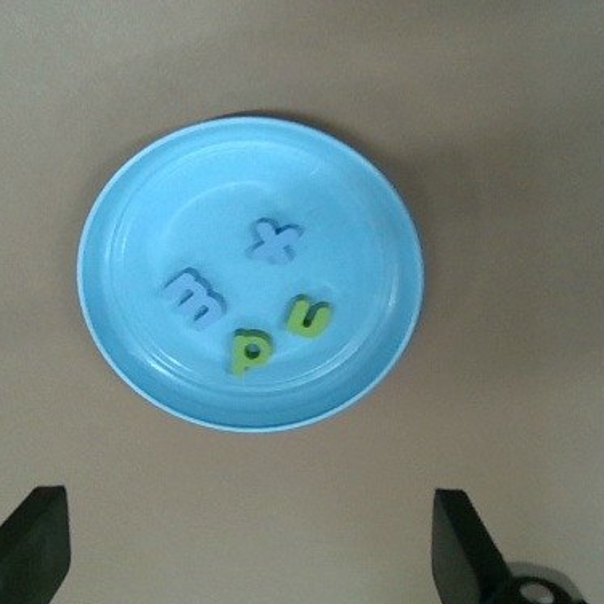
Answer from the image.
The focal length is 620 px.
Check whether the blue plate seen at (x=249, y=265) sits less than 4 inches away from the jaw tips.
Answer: No
